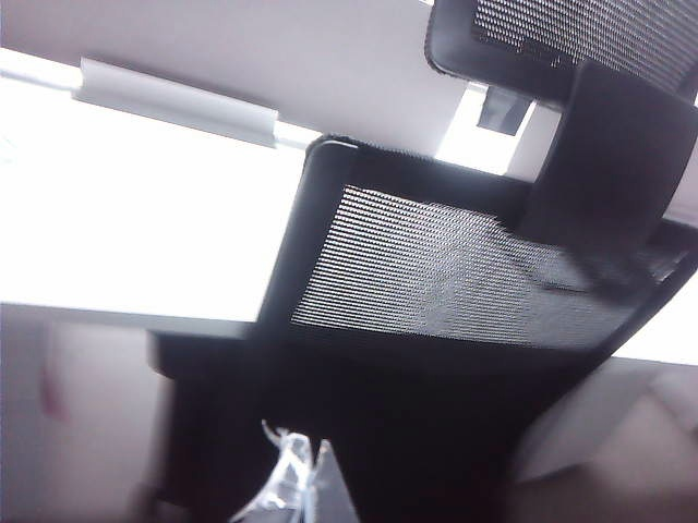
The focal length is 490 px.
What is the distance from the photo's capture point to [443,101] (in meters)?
1.201

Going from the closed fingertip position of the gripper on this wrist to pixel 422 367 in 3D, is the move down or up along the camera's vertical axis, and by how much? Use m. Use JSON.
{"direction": "down", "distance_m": 0.080}

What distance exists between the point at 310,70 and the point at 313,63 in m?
0.015

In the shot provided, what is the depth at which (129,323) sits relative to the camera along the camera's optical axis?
0.487 metres

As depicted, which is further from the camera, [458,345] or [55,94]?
[55,94]

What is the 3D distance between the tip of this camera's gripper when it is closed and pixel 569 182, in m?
0.343

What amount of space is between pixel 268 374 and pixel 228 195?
1.144ft

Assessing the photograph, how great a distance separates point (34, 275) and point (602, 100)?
518 mm

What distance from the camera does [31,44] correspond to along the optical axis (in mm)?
898

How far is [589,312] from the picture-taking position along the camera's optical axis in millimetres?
546

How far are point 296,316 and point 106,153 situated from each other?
1.575ft

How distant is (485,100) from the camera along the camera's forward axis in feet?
4.003

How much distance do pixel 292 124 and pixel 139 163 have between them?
0.435 meters

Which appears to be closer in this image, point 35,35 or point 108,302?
point 108,302

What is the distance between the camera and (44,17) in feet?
2.879

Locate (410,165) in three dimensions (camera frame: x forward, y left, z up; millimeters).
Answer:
(367, -39, 73)

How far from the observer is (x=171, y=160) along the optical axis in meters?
0.808

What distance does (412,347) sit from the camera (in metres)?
0.528

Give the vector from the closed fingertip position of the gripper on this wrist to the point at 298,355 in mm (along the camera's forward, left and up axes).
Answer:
(412, 52, -58)

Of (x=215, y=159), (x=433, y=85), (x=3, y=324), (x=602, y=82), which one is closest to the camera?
(x=602, y=82)

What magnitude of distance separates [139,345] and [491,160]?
1076mm

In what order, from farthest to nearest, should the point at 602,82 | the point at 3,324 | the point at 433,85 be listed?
the point at 433,85 → the point at 3,324 → the point at 602,82

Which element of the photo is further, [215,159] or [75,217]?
[215,159]

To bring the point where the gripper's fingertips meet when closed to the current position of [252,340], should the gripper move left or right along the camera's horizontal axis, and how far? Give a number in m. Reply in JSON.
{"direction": "left", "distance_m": 0.095}

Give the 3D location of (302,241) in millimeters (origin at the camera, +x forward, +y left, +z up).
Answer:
(410, 46, 18)

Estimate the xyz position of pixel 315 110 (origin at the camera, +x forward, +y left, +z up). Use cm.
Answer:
(111.6, 9.6, 34.3)

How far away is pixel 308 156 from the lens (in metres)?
0.361
